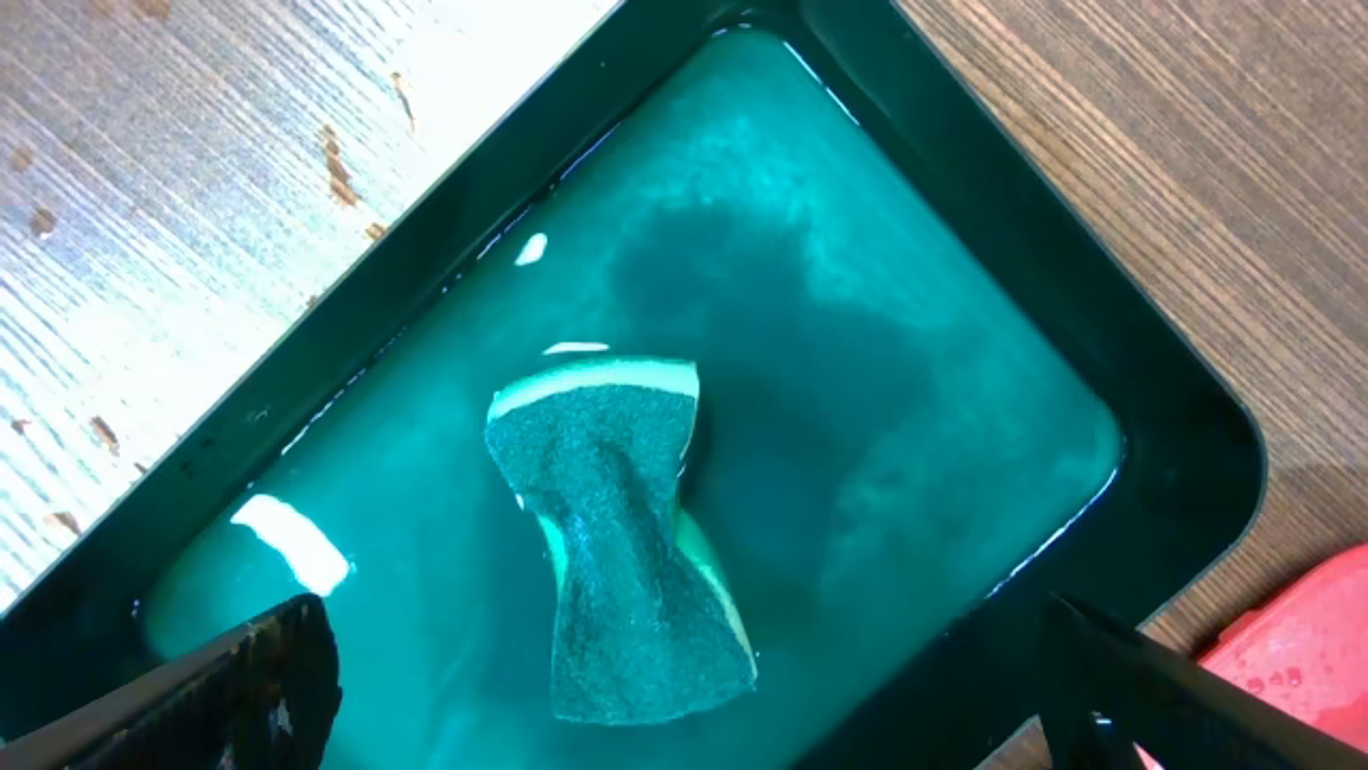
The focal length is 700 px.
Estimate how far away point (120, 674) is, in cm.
19.6
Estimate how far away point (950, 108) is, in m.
0.161
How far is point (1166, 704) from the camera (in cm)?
6.9
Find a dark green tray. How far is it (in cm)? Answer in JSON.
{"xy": [1170, 514], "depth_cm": 18.0}
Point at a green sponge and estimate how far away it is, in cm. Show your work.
Position in the image: (591, 420)
Endpoints: (582, 363), (653, 722)
Span in pixels = √((653 - 582)² + (722 - 363)²) = 366 px
Physical span ≈ 9.3 cm
Distance = focal length × physical span / span in pixels = 700 × 9.3 / 366 = 17.8 cm
